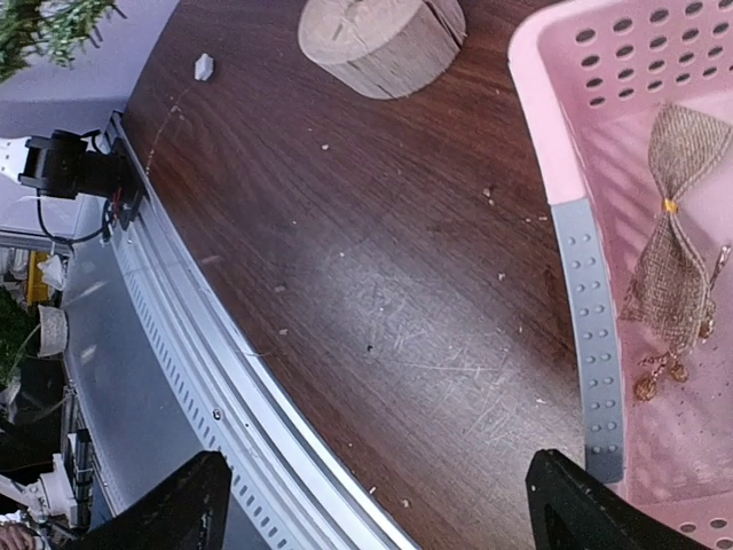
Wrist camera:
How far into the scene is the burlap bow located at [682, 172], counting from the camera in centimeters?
Roughly 13.1 centimeters.

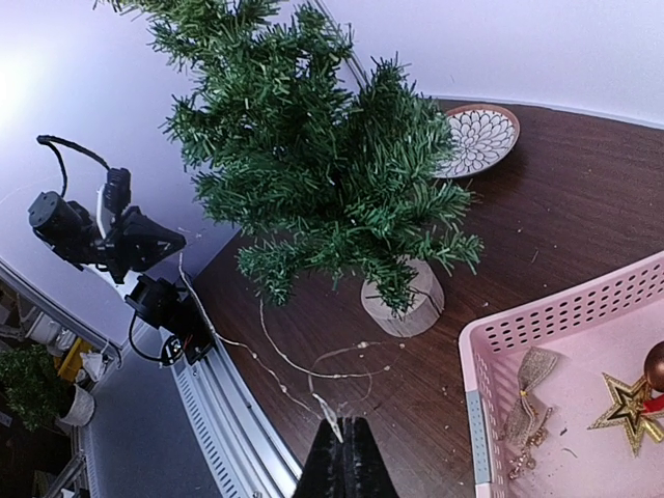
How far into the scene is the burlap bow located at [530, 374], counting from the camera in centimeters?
Roughly 30.3 centimeters.

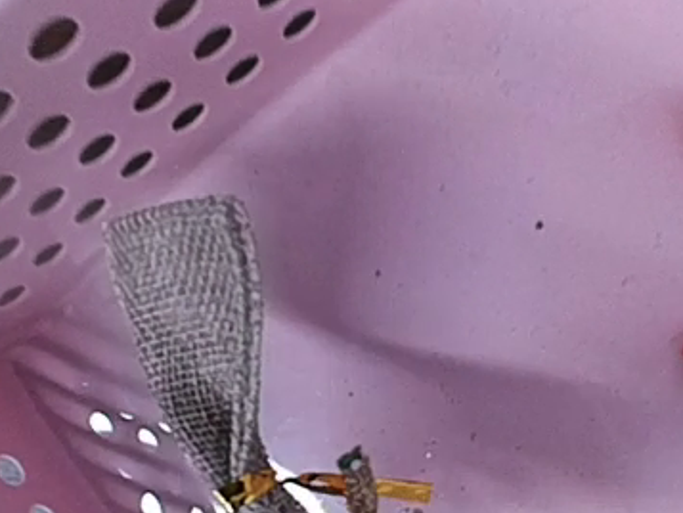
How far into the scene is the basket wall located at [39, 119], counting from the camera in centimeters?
Roughly 9.7 centimeters.

